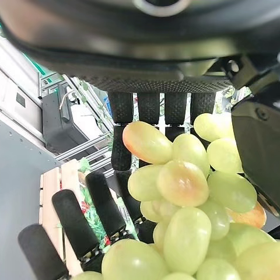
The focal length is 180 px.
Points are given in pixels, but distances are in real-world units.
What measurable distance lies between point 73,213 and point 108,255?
0.072 meters

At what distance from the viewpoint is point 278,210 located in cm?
7.2

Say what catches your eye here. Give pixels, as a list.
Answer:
- grapes (185, 192)

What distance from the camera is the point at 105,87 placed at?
0.293 ft

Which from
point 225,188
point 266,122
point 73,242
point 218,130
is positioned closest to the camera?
point 266,122

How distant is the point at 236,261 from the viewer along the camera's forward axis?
0.275 ft

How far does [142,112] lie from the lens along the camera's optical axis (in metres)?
0.131

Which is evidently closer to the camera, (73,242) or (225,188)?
(225,188)

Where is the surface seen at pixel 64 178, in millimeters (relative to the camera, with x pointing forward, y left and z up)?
(641, 257, -133)

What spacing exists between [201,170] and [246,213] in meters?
0.031

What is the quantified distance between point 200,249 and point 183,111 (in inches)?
3.29

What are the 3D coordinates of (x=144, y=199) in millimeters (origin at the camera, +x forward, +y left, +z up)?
(96, -3, -32)

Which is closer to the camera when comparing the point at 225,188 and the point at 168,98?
the point at 225,188

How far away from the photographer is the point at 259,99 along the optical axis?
0.190 ft

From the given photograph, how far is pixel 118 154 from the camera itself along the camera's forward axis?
130 millimetres

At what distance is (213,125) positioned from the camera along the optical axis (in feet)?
0.345

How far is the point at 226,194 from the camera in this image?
8.1cm

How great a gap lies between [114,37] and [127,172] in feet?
0.361
